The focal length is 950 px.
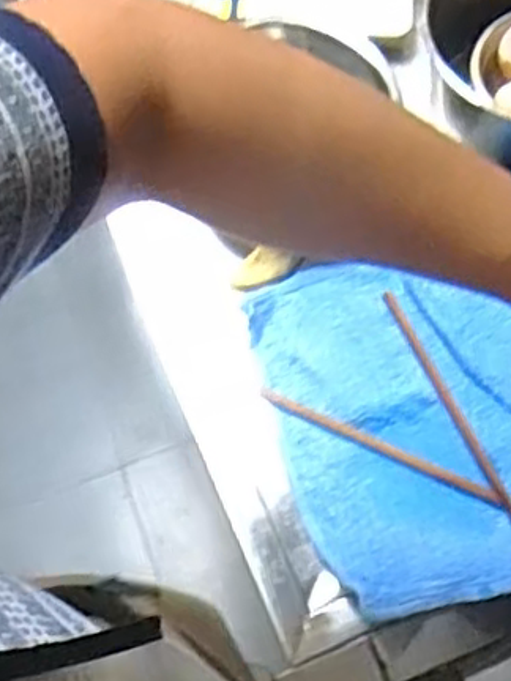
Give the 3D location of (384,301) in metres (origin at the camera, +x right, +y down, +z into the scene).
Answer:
(0.096, -0.029, 0.707)

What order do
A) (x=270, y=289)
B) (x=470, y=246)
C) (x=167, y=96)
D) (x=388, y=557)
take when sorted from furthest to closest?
1. (x=270, y=289)
2. (x=388, y=557)
3. (x=470, y=246)
4. (x=167, y=96)

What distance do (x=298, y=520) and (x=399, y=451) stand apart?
85mm

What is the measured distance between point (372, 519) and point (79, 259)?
870mm

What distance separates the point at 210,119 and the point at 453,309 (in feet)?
1.287

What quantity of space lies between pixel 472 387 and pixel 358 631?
187 millimetres

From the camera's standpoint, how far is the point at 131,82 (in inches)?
13.11

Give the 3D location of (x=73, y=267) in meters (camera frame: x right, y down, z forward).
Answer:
(-0.271, -0.110, 1.418)

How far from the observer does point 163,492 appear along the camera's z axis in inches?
59.34

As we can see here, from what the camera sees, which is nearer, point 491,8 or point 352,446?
point 352,446

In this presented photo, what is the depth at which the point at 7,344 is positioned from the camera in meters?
1.465

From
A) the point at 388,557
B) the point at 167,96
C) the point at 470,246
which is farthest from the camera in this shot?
the point at 388,557

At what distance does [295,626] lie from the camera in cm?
63.8

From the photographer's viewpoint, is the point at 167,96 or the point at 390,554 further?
the point at 390,554

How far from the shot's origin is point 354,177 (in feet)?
1.186

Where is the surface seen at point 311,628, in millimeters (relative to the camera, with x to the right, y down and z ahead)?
(37, 190, 633)

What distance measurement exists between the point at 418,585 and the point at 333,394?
0.144m

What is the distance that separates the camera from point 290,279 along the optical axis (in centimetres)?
72.3

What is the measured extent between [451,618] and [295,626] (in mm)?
103

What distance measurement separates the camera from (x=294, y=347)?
70.3 cm

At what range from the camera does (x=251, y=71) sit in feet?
1.134

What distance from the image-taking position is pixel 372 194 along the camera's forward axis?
0.364m

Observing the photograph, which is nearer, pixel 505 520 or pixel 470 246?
pixel 470 246
